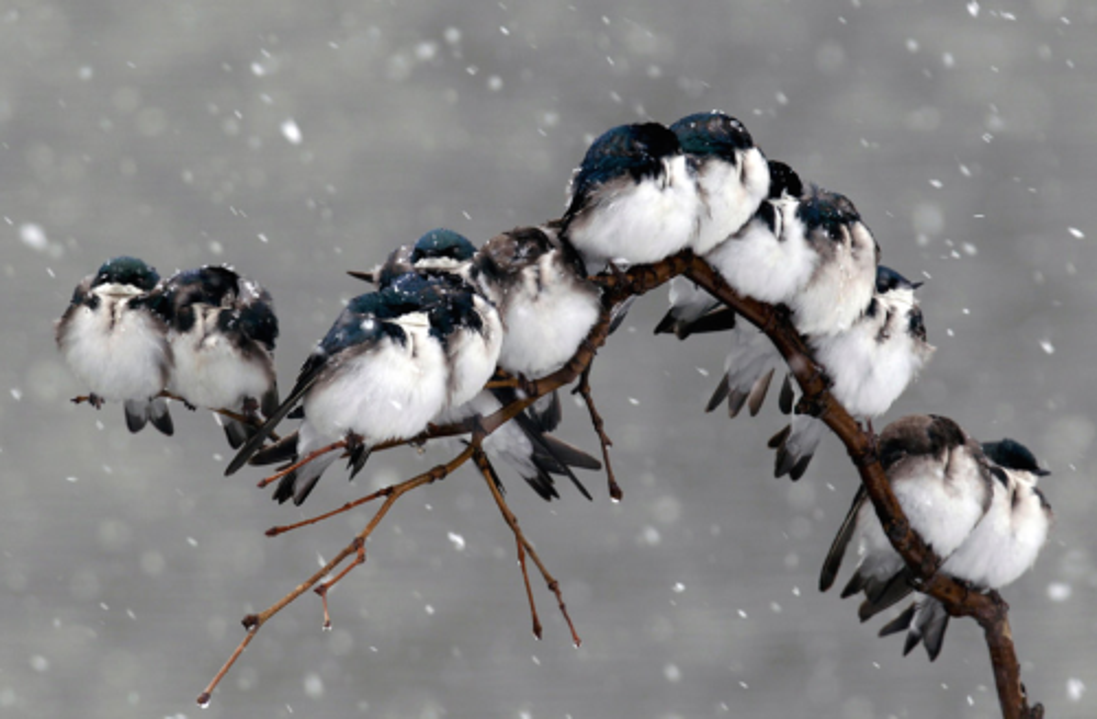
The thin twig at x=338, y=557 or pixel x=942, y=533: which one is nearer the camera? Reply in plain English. Depth-wise, of the thin twig at x=338, y=557 and pixel x=942, y=533, the nearer is the thin twig at x=338, y=557.
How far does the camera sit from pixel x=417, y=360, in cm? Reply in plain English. Along the camera's viewing axis, pixel x=417, y=360 is 112.3 cm out.
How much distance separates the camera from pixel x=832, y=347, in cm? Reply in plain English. The distance from the camera to pixel x=832, y=347 is 135.0 cm.
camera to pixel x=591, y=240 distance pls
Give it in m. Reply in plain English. Seen from the camera, pixel x=591, y=240 lies at a depth of 1.235 m.
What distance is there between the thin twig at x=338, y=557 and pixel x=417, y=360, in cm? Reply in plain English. Pixel x=417, y=360 lies at a distance from the thin twig at x=338, y=557 of about 12.7 cm.
